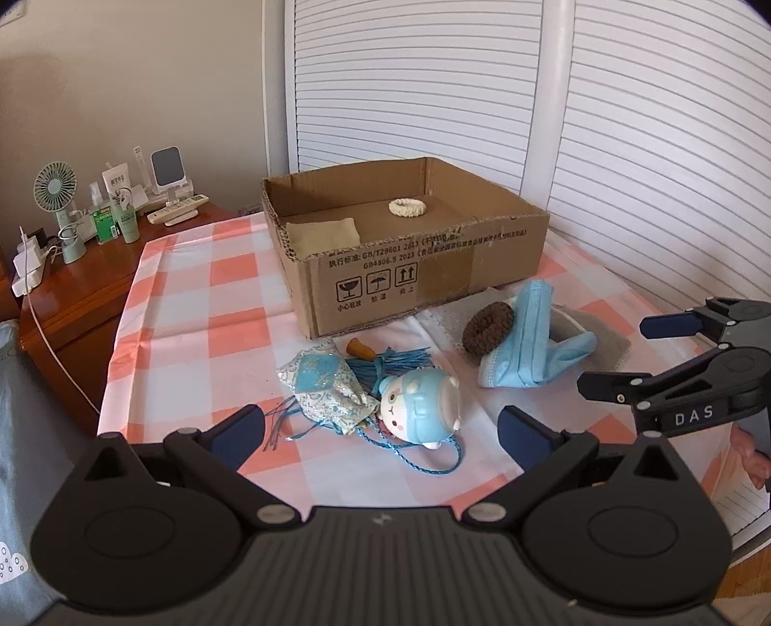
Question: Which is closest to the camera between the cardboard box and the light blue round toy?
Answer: the light blue round toy

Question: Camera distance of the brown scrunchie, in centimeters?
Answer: approximately 27.9 cm

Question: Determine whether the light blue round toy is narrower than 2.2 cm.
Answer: nope

